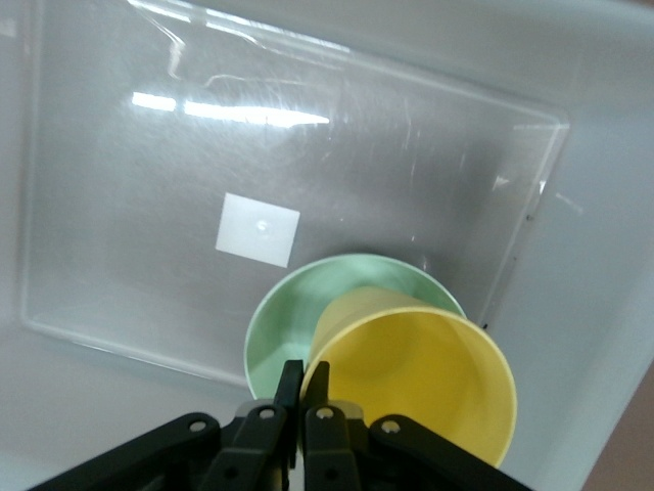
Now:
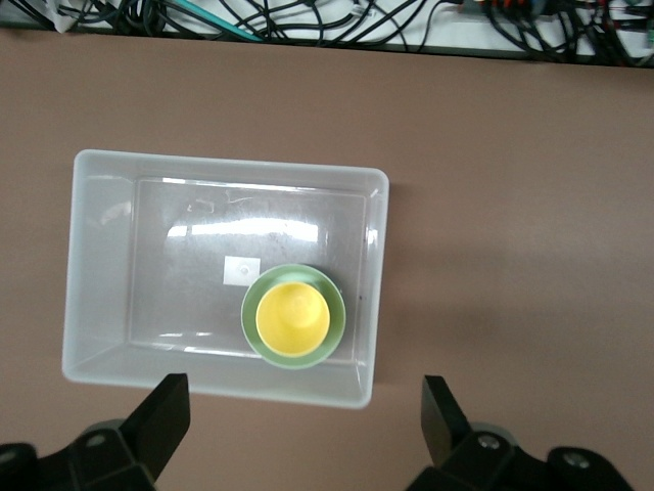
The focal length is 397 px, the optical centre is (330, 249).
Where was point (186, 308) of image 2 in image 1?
[137, 281]
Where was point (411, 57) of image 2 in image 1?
out of view
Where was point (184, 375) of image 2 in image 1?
on the gripper
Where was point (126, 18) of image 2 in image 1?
out of view
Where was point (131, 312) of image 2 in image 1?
[26, 269]
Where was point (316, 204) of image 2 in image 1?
[443, 115]
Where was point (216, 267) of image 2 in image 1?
[204, 212]
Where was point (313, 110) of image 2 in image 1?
out of view
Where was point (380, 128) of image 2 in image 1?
out of view
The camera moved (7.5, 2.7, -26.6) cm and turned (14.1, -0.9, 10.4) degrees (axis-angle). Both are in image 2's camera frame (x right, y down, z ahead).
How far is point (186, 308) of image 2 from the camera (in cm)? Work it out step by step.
In image 1: (137, 281)
Lens distortion: small
Corrected for the turn = (137, 281) rotated by (-14.1, 0.9, -10.4) degrees = (151, 419)
Disparity in y = 419 − 308 = 111 px
Pixels from centre = 419 − 249 = 170 px
Depth = (focal length × move down − pixels from centre × move ahead) ÷ disparity = (397 × 2.7 − 170 × (-26.6)) ÷ 111 = (1071.9 − (-4522)) ÷ 111 = 5593.9 ÷ 111 = 50.4 cm
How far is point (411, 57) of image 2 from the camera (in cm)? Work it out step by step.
In image 1: out of view, so can't triangulate
Estimated depth ≈ 48.7 cm
